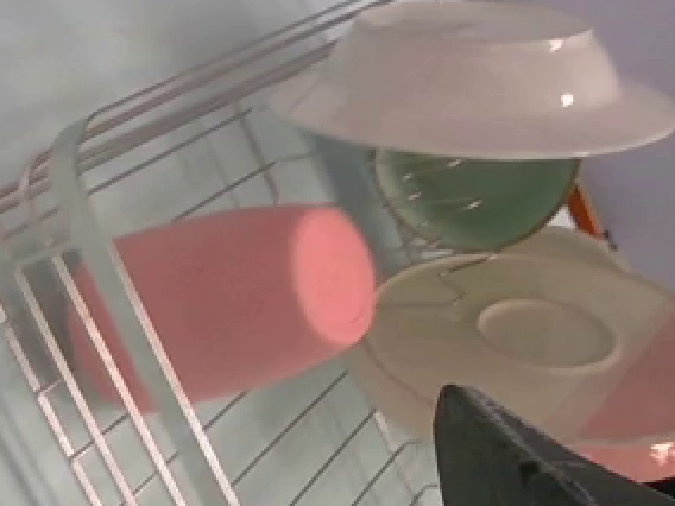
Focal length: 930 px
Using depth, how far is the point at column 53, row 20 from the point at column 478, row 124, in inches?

8.3 in

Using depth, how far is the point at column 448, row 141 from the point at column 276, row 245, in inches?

4.9 in

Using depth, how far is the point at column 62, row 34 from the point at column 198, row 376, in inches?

8.2 in

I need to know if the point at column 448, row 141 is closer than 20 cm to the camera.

no

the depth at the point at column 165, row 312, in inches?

13.2 in

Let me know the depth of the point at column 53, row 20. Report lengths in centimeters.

44.8 cm

